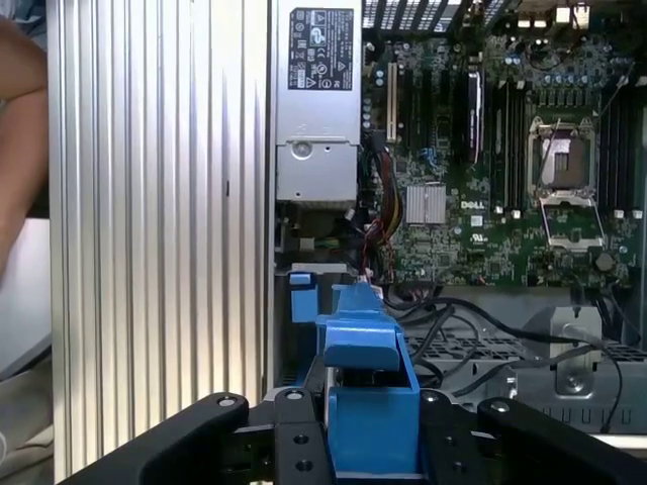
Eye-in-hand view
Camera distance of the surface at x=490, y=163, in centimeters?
That's 45.1 centimeters.

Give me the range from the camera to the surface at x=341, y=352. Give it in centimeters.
The depth is 10.6 centimeters.

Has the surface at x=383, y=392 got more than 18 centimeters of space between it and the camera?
No.

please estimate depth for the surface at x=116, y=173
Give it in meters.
About 0.474 meters.

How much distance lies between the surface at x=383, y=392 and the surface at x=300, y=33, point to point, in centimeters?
roughly 29.3 centimeters

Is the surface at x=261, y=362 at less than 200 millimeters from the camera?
No.

